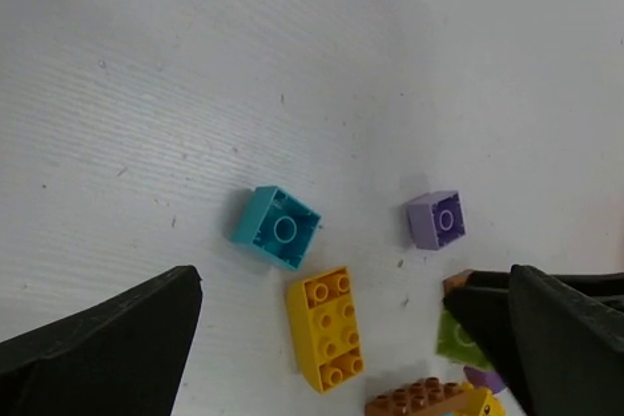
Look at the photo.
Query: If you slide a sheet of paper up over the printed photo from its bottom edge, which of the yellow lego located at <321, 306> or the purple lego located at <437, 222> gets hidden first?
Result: The yellow lego
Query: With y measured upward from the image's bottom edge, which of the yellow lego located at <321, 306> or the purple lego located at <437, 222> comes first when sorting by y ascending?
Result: The yellow lego
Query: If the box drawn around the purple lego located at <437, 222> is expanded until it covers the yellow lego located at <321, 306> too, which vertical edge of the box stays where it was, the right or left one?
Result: Right
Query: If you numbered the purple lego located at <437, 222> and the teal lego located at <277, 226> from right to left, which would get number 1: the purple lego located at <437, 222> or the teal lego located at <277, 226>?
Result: The purple lego
